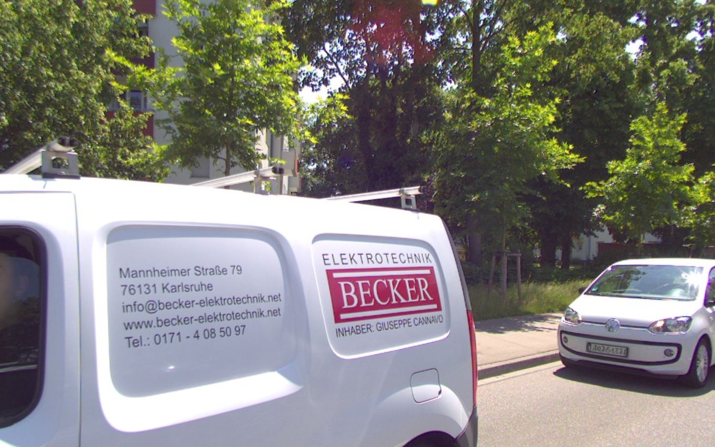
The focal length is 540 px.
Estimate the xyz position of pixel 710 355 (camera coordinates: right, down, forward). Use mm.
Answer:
(4166, 1530, 6768)

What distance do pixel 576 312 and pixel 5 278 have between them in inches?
286

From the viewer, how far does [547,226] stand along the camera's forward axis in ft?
97.0

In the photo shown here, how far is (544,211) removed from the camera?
25.4 metres

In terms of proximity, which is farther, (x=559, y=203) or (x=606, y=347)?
(x=559, y=203)

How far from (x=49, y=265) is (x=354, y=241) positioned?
4.22 ft

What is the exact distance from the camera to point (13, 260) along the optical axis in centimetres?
144

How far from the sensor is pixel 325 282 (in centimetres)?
228

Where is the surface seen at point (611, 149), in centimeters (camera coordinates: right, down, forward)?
(1092, -305, 2478)

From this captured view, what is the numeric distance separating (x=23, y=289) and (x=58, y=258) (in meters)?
0.20

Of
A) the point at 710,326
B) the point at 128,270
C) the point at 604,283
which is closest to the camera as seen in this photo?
the point at 128,270

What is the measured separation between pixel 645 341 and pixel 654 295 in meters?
0.70

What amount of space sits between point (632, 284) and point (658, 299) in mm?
1864

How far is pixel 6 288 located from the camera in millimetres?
1630

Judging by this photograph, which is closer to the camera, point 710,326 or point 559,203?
point 710,326

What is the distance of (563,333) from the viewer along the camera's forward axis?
24.2 ft

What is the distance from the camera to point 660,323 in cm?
730

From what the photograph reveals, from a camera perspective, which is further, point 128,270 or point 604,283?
point 604,283

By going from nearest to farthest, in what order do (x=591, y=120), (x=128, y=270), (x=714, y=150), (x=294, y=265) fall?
(x=128, y=270)
(x=294, y=265)
(x=591, y=120)
(x=714, y=150)

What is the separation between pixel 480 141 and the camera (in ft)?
44.7

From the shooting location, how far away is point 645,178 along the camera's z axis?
1854 cm

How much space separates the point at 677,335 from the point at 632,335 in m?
0.44

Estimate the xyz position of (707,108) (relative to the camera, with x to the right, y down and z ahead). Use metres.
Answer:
(20.60, -6.45, 34.53)
